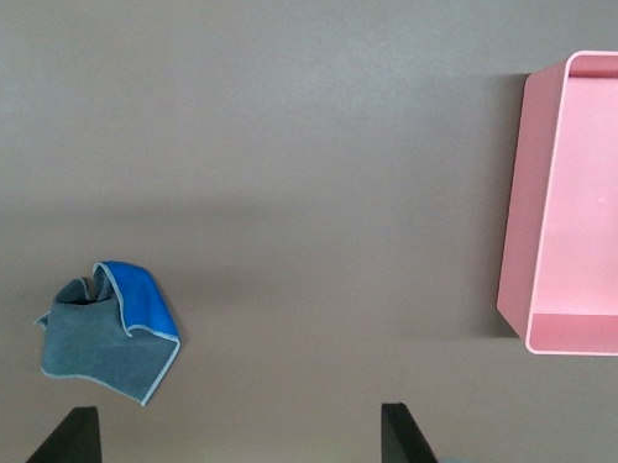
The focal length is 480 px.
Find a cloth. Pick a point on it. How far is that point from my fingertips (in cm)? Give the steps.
Where the fingertips would meet: at (243, 411), depth ≈ 16.4 cm
Cloth: at (109, 332), depth ≈ 62.5 cm
Forward = object depth - fingertip depth = 62.5 - 16.4 = 46.1 cm
Right of the fingertips ≈ -20.6 cm
Down from the fingertips ≈ 6.5 cm
Distance = sqrt(forward^2 + right^2 + down^2) = sqrt(46.1^2 + (-20.6)^2 + 6.5^2) = 50.9 cm
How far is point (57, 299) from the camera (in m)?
0.587
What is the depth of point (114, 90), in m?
0.581
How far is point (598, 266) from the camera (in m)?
0.607
